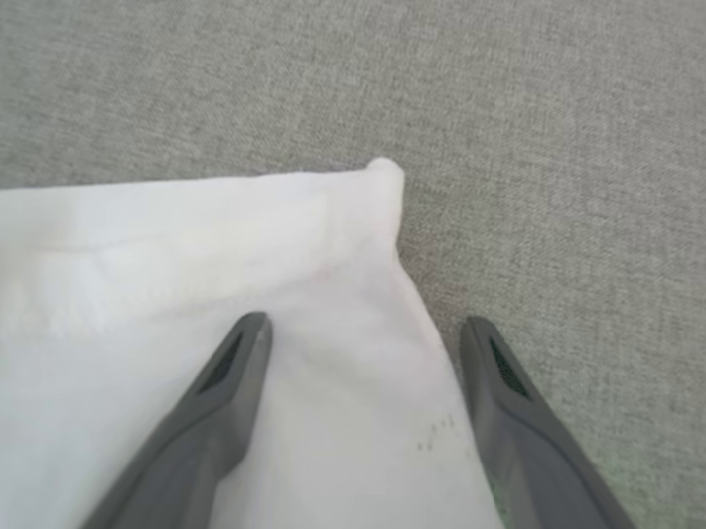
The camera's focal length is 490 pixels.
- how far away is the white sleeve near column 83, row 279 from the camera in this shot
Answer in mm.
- About 104mm
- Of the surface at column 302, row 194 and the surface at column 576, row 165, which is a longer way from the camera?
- The surface at column 576, row 165
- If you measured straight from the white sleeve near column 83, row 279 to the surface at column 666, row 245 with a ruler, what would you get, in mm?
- About 140mm
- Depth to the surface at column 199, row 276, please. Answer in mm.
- About 107mm
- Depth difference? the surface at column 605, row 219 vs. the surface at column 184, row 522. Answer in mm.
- About 59mm
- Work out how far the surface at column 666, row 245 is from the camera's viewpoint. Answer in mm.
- About 125mm
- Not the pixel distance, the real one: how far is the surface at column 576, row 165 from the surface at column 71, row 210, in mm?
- About 124mm
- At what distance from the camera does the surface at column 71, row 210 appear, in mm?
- About 108mm
